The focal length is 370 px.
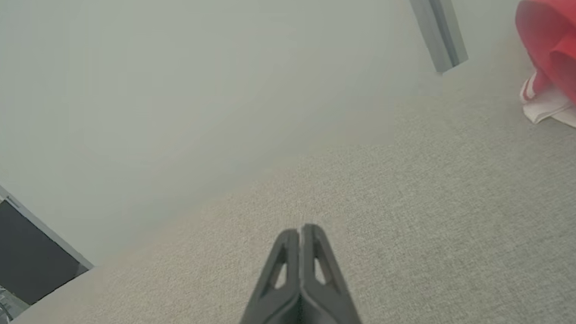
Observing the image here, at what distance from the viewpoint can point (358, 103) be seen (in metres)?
0.759

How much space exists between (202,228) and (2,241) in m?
1.431

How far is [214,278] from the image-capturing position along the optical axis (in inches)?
13.54

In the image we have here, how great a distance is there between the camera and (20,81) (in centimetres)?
75.4

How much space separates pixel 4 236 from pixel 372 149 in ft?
5.410

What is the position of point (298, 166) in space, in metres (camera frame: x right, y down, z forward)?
(0.012, 0.007, 0.441)

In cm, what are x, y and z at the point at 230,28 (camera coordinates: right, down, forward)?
(-10.5, -24.0, 71.2)

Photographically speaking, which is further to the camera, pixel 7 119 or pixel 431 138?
pixel 7 119

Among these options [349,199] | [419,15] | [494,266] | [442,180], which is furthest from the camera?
[419,15]

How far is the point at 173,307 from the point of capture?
0.344m

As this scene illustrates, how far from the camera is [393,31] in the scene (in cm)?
70.8

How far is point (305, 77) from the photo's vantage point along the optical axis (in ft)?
2.440

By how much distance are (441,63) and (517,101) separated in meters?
0.449

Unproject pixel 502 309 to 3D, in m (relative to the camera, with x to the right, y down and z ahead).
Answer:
(0.109, 0.075, 0.179)

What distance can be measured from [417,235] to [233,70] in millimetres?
577

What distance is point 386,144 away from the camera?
369 mm

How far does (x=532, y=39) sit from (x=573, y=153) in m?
0.083

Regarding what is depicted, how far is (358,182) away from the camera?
0.335 m

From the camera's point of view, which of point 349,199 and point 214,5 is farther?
point 214,5

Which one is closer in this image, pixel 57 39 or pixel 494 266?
pixel 494 266

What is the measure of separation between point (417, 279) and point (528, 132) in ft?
0.481

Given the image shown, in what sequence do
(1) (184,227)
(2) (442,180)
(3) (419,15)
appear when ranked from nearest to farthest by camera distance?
1. (2) (442,180)
2. (1) (184,227)
3. (3) (419,15)

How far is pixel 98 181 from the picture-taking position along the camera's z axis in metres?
0.845
